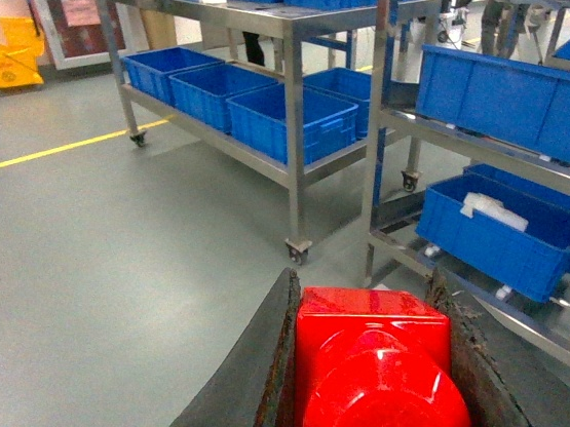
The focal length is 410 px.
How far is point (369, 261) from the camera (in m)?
1.41
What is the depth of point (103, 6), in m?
2.10
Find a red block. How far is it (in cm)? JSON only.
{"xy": [374, 359], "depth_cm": 7.3}
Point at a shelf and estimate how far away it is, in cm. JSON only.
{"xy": [378, 106], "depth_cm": 112.0}
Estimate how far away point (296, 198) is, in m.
1.43
